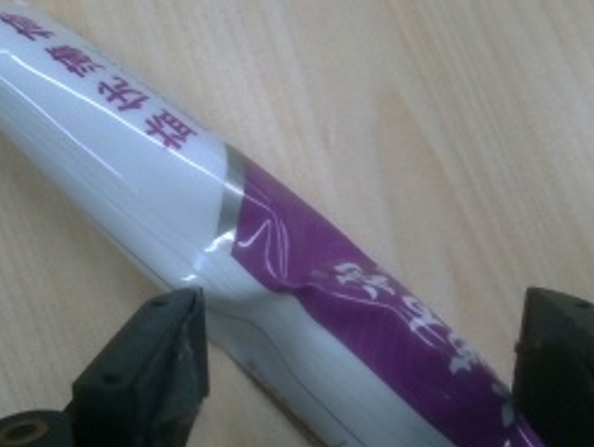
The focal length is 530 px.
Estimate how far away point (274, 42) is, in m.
0.136
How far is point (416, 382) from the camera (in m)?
0.105
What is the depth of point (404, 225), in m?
0.137
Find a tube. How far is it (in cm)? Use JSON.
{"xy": [336, 339], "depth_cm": 10.4}
